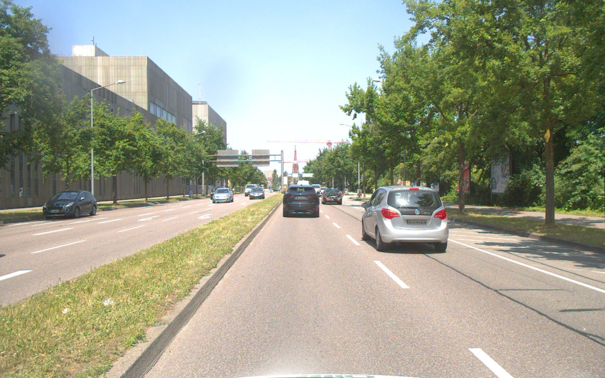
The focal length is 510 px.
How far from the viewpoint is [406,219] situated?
11.7 meters

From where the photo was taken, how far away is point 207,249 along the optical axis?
1064 cm

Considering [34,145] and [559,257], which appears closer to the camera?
[559,257]

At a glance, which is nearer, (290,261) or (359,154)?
(290,261)

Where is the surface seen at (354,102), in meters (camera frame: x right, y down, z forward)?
(3.65, -6.26, 39.93)

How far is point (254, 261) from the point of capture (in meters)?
10.6

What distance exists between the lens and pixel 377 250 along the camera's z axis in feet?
41.1

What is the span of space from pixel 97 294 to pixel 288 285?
2920 mm

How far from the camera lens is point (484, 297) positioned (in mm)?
7324

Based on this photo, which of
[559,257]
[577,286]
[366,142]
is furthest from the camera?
[366,142]

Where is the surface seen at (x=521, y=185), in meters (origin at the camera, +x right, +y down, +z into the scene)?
(13.57, -0.03, 32.25)

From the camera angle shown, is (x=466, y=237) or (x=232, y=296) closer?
(x=232, y=296)

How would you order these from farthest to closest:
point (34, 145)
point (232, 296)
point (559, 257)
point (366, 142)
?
point (366, 142)
point (34, 145)
point (559, 257)
point (232, 296)

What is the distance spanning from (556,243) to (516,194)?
67.7 ft

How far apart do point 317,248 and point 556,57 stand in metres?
8.76

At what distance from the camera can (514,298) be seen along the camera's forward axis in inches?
283

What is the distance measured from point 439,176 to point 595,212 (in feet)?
104

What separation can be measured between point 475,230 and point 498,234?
4.96 ft

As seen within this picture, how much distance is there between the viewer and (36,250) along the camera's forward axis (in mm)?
12941

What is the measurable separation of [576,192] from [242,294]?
24532 millimetres

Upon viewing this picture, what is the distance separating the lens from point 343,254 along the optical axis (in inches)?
470

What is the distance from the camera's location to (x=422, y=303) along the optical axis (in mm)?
6960

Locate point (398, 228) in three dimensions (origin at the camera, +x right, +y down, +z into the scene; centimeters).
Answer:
(208, 93, 1166)
